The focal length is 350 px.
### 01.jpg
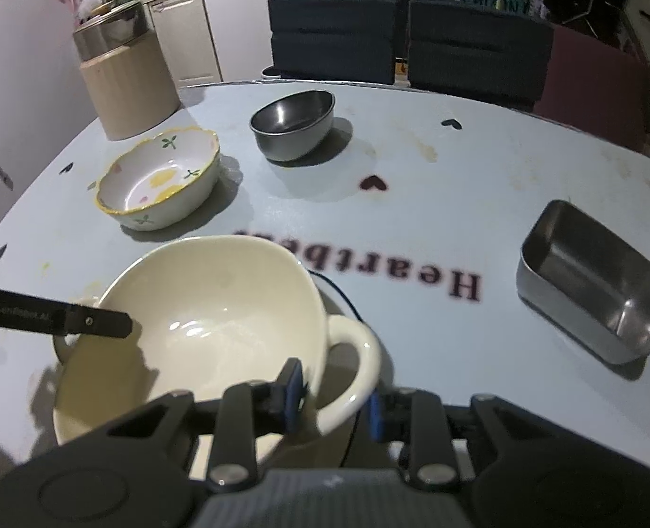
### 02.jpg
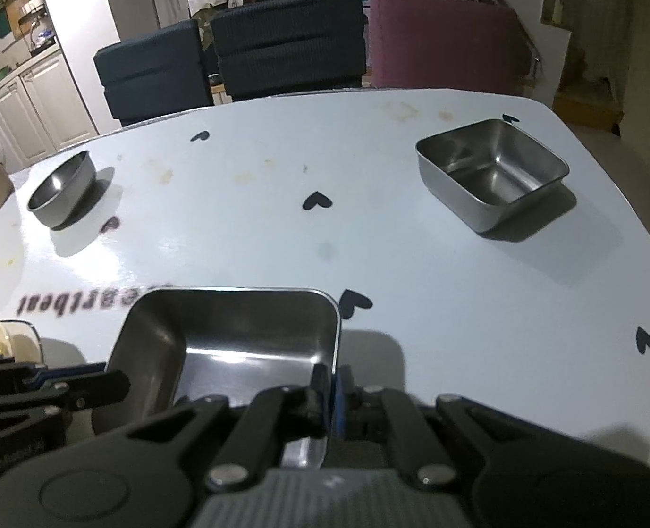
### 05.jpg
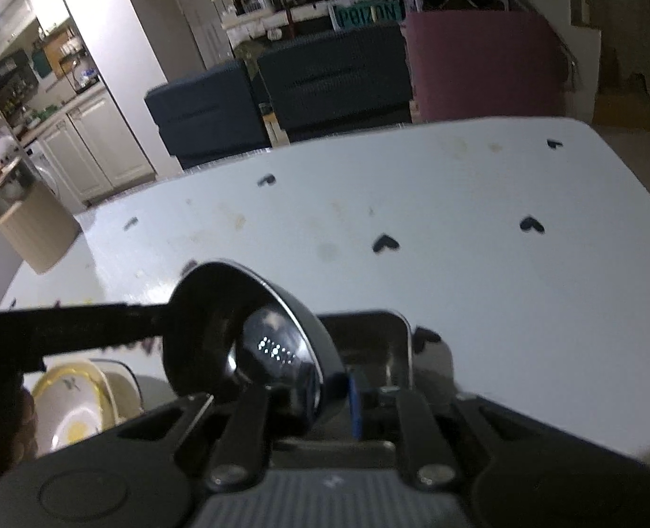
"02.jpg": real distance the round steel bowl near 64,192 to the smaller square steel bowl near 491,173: 47 cm
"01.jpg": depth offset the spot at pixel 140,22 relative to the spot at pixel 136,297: 18 cm
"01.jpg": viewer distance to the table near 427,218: 32 cm
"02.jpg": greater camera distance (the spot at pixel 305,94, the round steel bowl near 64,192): The spot at pixel 305,94
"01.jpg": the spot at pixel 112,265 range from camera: 32 cm
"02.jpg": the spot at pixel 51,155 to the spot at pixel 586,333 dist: 82 cm
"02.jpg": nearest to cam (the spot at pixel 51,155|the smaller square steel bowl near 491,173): The smaller square steel bowl near 491,173
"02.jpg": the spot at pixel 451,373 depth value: 20 cm
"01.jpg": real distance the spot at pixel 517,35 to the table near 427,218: 76 cm
